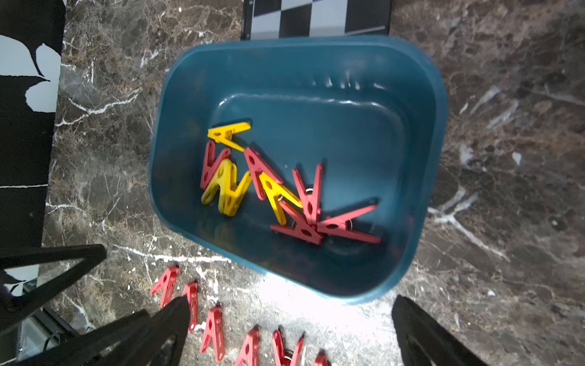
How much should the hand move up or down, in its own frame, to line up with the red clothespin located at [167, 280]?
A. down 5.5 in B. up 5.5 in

A.

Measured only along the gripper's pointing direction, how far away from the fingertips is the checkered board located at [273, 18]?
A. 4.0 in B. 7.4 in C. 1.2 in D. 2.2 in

B.

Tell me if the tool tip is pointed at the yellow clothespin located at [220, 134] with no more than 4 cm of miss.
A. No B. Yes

A.

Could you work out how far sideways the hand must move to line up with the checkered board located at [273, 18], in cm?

left 1.8 cm

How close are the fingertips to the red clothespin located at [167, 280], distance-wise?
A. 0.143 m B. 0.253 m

B.

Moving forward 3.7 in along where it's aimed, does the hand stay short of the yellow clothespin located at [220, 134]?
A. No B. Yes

B.

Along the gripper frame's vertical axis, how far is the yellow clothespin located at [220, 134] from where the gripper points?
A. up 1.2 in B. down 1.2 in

A.

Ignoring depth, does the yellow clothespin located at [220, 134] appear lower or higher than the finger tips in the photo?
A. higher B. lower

A.

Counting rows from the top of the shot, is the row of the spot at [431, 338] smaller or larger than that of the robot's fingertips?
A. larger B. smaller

A.

